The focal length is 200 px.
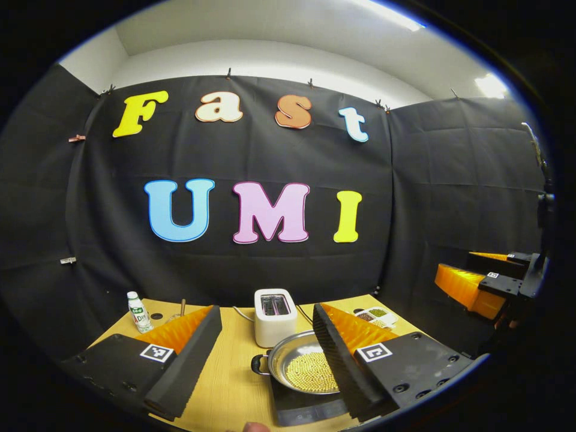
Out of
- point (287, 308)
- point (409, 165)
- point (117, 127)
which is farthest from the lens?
point (409, 165)

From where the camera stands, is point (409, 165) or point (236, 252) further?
point (409, 165)

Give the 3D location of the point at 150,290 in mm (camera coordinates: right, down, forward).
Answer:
(-687, 433, 727)

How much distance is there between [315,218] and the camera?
95.7 centimetres

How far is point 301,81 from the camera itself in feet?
3.122

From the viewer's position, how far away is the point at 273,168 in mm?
894

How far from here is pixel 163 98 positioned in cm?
71.8

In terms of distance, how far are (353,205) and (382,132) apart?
2.056ft

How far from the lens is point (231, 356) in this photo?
1.410ft

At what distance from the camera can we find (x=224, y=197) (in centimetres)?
84.1

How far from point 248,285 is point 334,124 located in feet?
3.605

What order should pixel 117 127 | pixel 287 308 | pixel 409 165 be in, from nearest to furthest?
pixel 287 308 → pixel 117 127 → pixel 409 165

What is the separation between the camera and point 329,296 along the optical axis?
3.297 ft

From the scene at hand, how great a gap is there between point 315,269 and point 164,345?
3.164ft

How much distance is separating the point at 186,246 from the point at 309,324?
0.667m

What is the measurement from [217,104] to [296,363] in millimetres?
1258

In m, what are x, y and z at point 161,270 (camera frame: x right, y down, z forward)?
(-0.611, 0.307, 0.757)

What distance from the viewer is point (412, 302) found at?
33.97 inches

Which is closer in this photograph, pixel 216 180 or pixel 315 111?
pixel 216 180

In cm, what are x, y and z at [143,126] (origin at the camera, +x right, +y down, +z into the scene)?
(-74.8, -55.7, 70.4)

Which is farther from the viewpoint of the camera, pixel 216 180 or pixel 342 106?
pixel 342 106

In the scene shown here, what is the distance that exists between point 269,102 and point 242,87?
19.7 centimetres

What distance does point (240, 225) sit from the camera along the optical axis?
86.5cm
